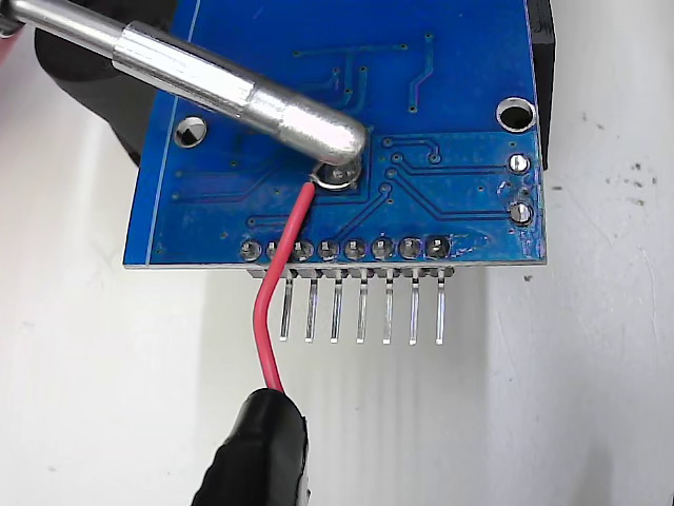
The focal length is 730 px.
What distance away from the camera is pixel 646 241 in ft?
0.660

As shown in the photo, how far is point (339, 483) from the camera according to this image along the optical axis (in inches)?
7.77

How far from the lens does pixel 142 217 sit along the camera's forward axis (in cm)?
15.3

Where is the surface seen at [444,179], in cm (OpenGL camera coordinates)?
(1.7, 1.5, -14.3)

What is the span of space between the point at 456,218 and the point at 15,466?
0.184 meters

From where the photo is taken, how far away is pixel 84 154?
26.3cm

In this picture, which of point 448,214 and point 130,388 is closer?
point 448,214

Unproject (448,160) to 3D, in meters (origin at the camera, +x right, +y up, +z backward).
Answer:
(0.018, 0.019, -0.144)

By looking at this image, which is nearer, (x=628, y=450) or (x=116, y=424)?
(x=628, y=450)

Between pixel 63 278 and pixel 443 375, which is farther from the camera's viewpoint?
pixel 63 278

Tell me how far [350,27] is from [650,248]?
0.110 m

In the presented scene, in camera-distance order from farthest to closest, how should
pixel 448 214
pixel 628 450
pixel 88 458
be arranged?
pixel 88 458 > pixel 628 450 > pixel 448 214

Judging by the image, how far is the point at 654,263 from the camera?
0.198 meters

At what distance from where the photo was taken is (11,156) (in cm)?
27.4

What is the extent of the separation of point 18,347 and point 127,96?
11.4cm

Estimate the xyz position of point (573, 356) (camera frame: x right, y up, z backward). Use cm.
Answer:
(6.1, -2.8, -19.5)

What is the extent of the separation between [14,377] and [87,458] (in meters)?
0.046

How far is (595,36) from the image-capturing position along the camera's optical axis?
0.230 m

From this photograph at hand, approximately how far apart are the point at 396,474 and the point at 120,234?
127 mm

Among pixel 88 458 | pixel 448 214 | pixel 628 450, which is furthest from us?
pixel 88 458

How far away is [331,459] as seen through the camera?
201 millimetres

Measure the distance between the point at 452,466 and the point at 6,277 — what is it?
0.180 m

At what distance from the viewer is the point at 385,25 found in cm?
15.9
